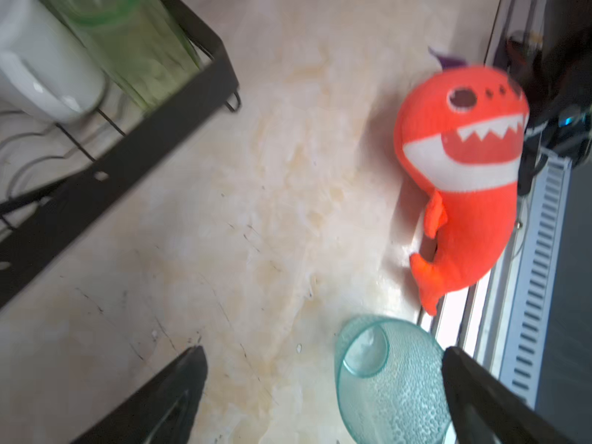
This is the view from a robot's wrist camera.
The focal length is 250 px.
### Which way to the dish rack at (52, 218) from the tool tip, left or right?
Left.

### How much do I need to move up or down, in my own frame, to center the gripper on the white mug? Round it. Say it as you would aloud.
Up: eleven centimetres.

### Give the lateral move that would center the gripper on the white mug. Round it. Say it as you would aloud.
Left: twenty-four centimetres.

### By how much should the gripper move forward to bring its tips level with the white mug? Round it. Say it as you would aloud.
Seventeen centimetres.

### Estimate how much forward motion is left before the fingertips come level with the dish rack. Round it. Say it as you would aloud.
Twelve centimetres.

